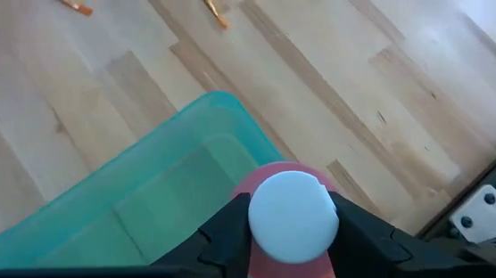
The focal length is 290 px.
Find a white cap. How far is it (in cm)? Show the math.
Pixel: (292, 216)
Endpoints: (271, 176), (312, 258)
Size in the image = sqrt((312 - 271)**2 + (258 - 176)**2) = 92 px
True size ~ 2.7 cm
Depth = focal length * true size / size in the image = 290 * 2.7 / 92 = 8.5 cm
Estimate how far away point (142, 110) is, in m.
0.266
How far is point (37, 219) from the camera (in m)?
0.240
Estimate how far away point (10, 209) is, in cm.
24.1
